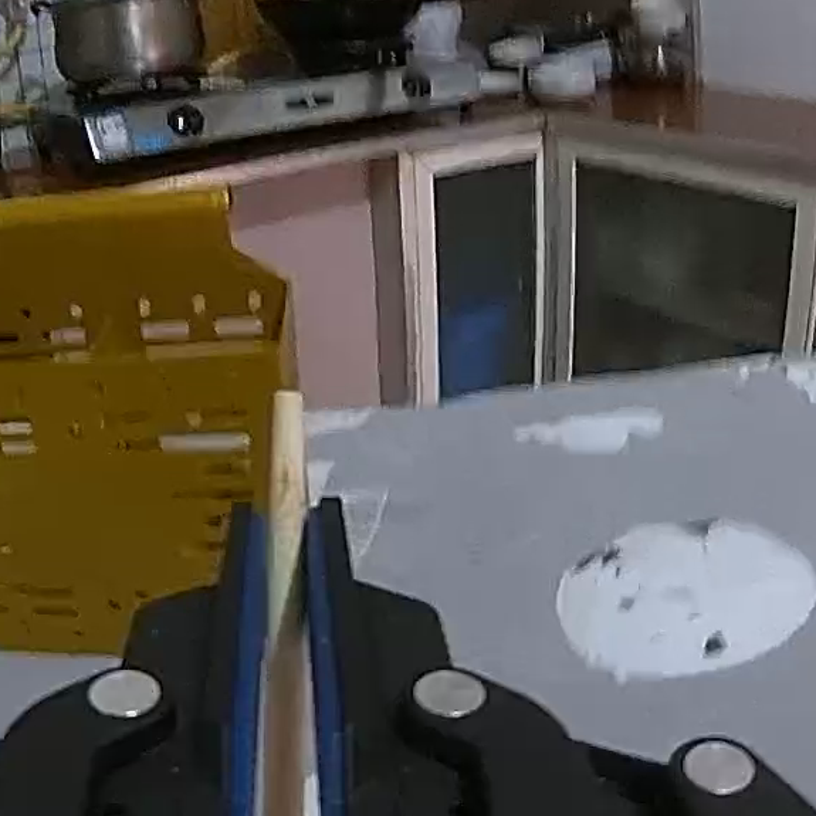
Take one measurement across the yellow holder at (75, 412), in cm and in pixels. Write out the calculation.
True span: about 18.2 cm
Opposite edges: (78, 195), (78, 650)
Span in the image = 650 - 195 = 455 px
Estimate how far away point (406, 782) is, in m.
0.067
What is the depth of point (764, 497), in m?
0.365
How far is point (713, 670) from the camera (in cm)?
27.1
